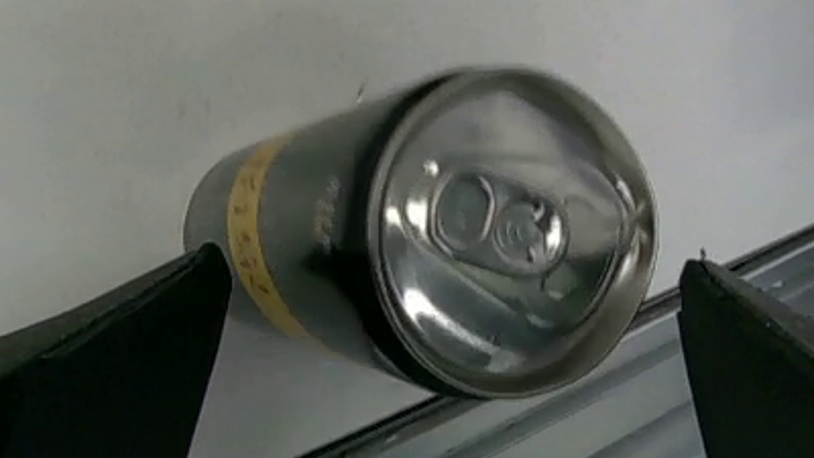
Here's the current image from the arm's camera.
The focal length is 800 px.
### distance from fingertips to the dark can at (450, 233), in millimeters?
25 millimeters

